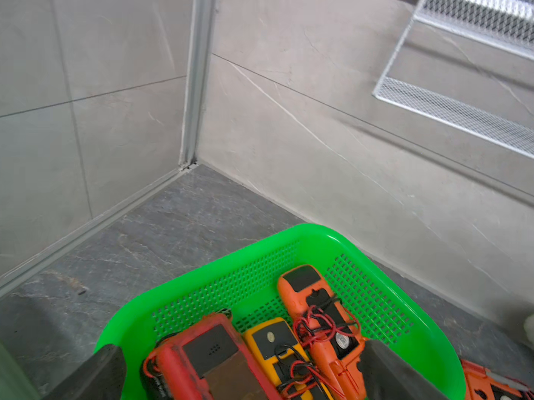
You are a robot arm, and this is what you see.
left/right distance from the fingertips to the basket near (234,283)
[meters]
0.012 to the left
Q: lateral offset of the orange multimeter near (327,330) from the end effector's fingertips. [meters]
0.112 to the right
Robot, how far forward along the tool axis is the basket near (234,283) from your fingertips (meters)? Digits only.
0.207
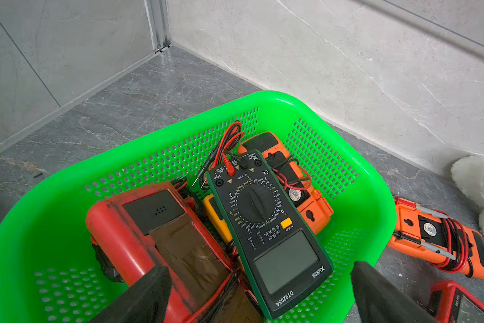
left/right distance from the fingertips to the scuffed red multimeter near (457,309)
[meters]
0.244 to the right
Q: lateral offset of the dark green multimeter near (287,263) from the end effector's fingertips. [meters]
0.028 to the right
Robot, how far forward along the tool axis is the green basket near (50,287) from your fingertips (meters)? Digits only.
0.038
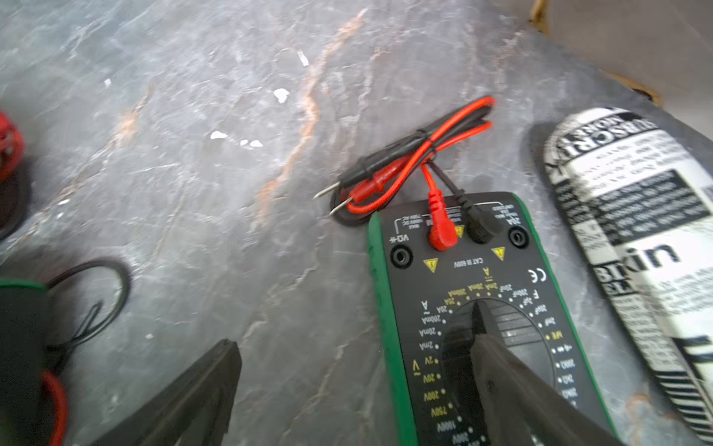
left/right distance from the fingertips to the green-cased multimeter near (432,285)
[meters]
0.031 to the right
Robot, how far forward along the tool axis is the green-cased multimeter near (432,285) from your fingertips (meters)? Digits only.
0.016
